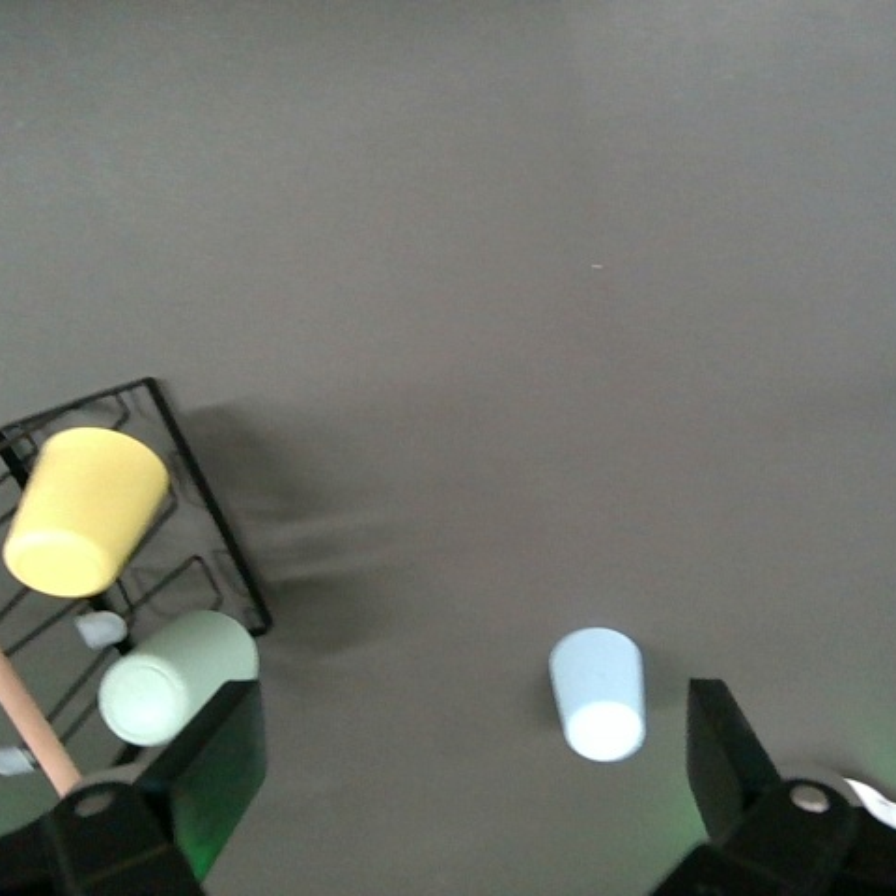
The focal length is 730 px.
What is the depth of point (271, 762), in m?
0.662
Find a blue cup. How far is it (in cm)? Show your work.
Location: (598, 693)
Opposite edges: (594, 627), (602, 761)
Apparent size = √((602 − 594)² + (761 − 627)²) = 134 px
True size ≈ 10.6 cm
Distance = focal length × true size ÷ apparent size = 730 × 10.6 ÷ 134 = 57.7 cm
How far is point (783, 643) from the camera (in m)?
0.618
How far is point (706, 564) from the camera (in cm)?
58.8
